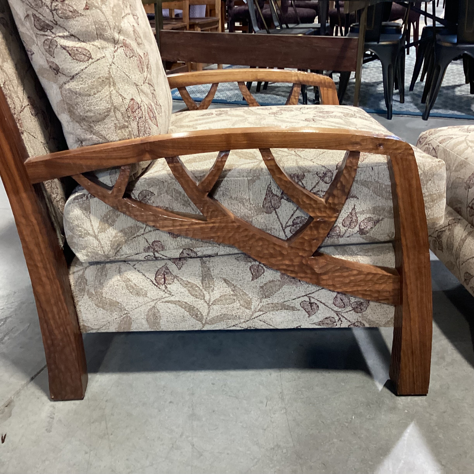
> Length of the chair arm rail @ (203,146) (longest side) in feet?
The true length of the chair arm rail @ (203,146), not its pixel size, is 2.1 ft.
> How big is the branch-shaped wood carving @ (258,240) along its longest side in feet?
The estimate for the length of the branch-shaped wood carving @ (258,240) is 2.0 ft.
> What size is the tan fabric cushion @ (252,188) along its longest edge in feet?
The longest measurement of the tan fabric cushion @ (252,188) is around 2.3 ft.
